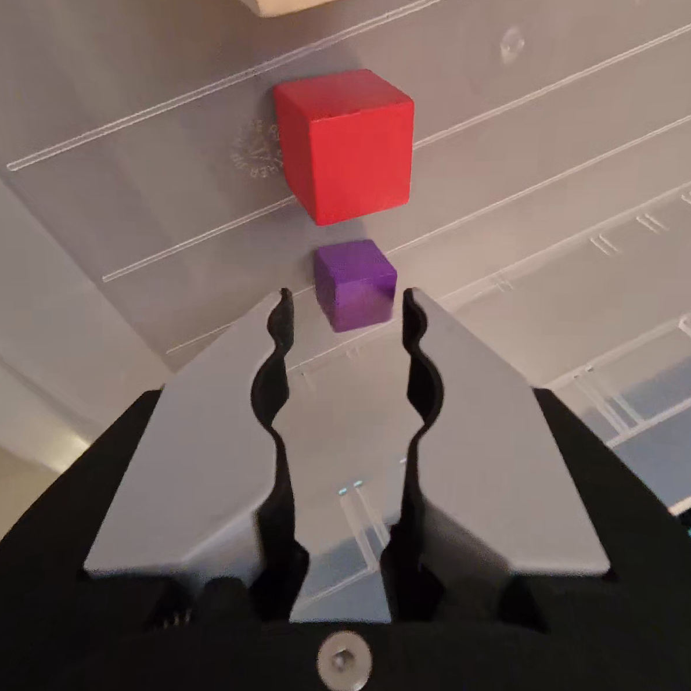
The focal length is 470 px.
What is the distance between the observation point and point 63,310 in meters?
0.113

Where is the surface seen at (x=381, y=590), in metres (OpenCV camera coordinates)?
(0.011, 0.073, 0.141)

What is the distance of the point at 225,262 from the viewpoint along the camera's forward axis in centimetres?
14.3

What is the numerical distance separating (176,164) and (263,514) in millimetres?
91

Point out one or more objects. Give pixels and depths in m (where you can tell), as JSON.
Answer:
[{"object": "clear plastic bin", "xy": [668, 312]}, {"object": "small purple cube", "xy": [353, 285], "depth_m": 0.137}, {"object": "red cube", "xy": [348, 146], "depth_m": 0.101}]

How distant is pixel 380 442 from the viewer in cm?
17.6

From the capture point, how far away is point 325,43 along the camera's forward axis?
0.112 m

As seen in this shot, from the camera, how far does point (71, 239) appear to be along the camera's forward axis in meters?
0.121

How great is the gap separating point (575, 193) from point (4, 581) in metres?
0.200

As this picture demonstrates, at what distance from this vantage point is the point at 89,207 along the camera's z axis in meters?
0.117

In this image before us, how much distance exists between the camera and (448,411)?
88 millimetres

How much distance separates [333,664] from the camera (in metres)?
0.051

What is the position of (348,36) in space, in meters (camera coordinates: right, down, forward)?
(0.001, -0.075, 0.113)
